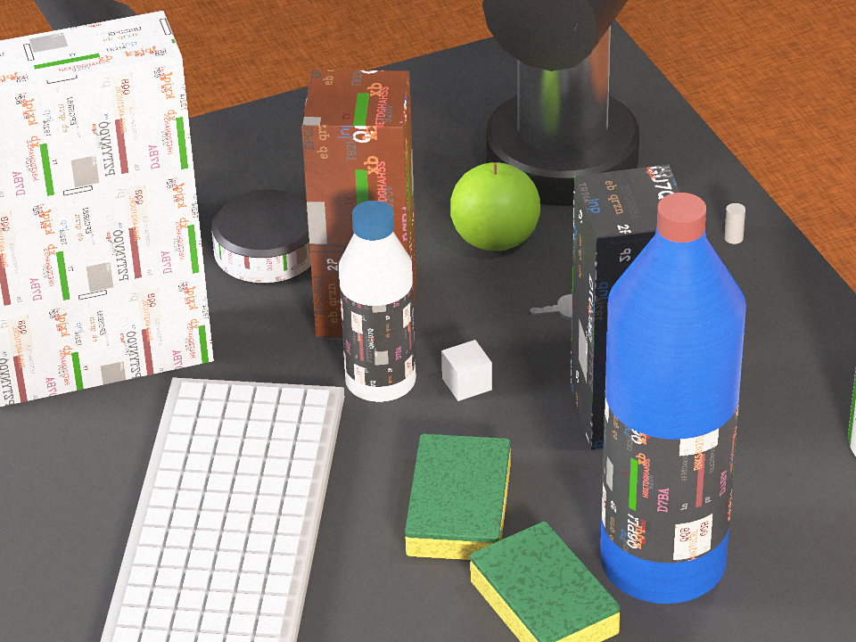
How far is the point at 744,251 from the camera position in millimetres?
2040

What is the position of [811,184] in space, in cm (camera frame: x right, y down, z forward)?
(48.2, -17.2, 321.5)

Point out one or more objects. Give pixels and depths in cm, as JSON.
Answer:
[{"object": "box", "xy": [354, 170], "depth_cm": 186.5}, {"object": "can", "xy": [262, 236], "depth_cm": 201.2}]

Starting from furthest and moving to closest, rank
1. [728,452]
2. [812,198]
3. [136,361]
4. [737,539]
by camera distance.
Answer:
[812,198] > [136,361] > [737,539] > [728,452]

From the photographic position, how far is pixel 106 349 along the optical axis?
191.6cm

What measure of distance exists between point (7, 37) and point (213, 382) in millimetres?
1695

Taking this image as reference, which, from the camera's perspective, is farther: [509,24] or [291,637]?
[509,24]

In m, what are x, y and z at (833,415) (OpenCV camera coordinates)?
(0.300, 0.070, 1.894)

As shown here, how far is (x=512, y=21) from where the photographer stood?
1.998 meters

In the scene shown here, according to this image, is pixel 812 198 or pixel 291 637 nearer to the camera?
pixel 291 637

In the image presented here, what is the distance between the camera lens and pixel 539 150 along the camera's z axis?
2089 millimetres

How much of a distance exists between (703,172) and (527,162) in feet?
0.502

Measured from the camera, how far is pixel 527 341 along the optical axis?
196.3cm

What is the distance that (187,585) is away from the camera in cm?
175.5

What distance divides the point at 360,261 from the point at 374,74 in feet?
0.482

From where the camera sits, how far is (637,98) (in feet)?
7.216

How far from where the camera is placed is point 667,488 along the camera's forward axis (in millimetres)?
1682

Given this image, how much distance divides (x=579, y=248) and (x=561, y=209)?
0.278 meters
